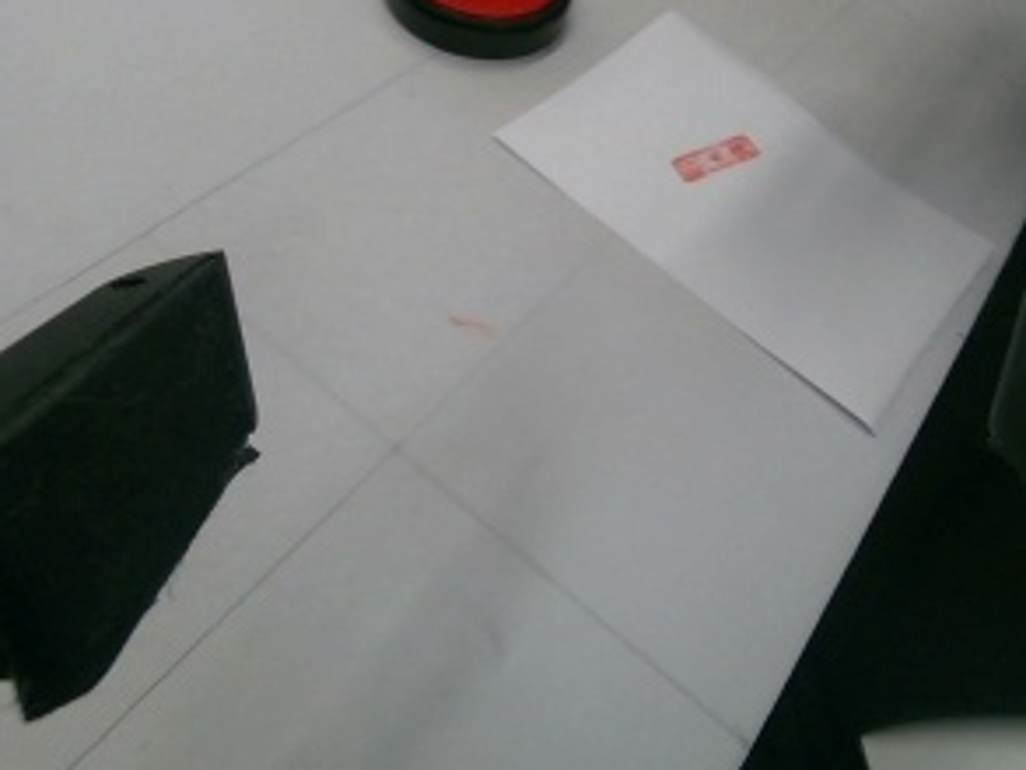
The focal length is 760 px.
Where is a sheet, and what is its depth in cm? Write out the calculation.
Position in the image: (747, 211)
Opposite edges: (585, 77), (930, 335)
Size in pixels = sqrt((930 - 585)^2 + (335 - 77)^2) = 431 px
Actual size: about 14.8 cm
Depth = focal length * actual size / size in pixels = 760 * 14.8 / 431 = 26.1 cm
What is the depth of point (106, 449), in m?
0.065
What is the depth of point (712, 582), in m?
0.188
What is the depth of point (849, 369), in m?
0.231
